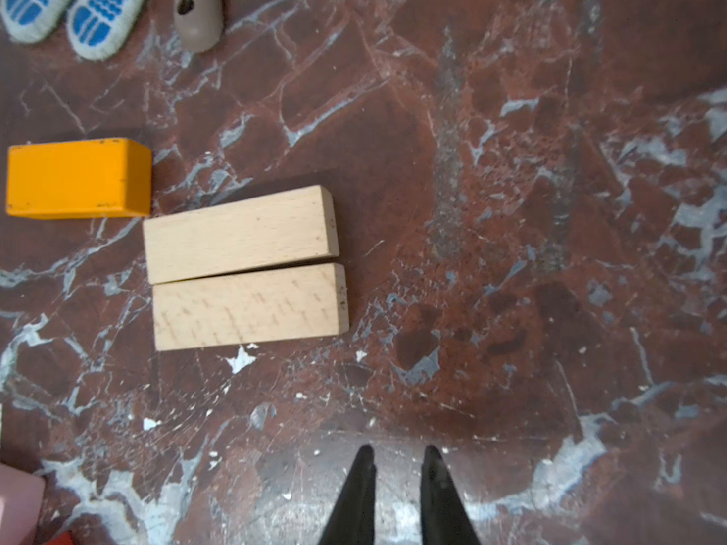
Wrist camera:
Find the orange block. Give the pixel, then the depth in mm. x=77, y=176, 140 mm
